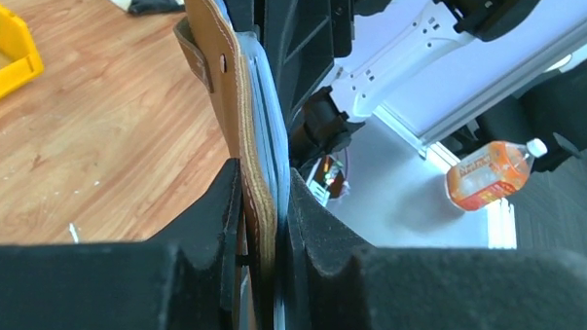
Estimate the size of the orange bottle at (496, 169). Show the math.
Actual size ≈ 20.8 cm
Edges: (450, 199), (542, 142)
Size in the image = √((542 - 450)² + (199 - 142)²) = 108 px
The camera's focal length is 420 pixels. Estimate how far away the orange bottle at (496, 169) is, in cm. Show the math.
Depth = focal length × actual size / size in the image = 420 × 20.8 / 108 = 80.9 cm
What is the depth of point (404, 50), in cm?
53.8
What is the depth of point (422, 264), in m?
0.03
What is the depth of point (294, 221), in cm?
9.2
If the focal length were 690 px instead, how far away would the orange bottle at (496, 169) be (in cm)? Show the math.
Depth = focal length × actual size / size in the image = 690 × 20.8 / 108 = 132.9 cm
